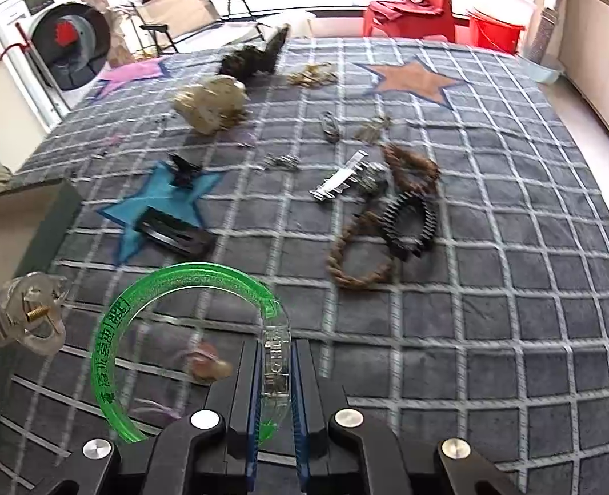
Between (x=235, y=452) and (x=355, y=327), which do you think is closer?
(x=235, y=452)

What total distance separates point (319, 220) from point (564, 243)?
0.21 metres

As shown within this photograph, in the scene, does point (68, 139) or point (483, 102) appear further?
point (68, 139)

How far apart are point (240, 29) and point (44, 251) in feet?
5.20

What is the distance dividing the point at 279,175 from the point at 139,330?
6.95 inches

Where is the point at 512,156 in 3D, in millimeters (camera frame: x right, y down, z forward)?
(212, -93, 303)

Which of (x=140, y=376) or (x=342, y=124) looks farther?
(x=342, y=124)

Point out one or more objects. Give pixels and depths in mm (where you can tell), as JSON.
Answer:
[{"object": "beige scrunchie", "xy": [211, 102], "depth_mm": 345}, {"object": "green see-through bangle", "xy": [123, 325]}, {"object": "braided brown cord", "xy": [357, 262]}, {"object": "small purple tie", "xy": [162, 407]}, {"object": "silver clip", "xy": [340, 179], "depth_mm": 289}, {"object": "black coil tie", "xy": [408, 228]}]

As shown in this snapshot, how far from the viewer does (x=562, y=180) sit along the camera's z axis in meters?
0.28

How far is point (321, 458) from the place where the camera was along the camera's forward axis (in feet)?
0.22

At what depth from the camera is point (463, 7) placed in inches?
57.71

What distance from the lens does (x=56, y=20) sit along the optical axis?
1.13 meters

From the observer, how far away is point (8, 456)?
163mm

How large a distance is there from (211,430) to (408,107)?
1.246 ft

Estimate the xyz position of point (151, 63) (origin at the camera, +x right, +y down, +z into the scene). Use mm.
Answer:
(-283, -356, 560)

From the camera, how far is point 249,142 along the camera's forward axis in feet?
1.13

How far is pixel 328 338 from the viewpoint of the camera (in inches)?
8.41

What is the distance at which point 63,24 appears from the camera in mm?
1166
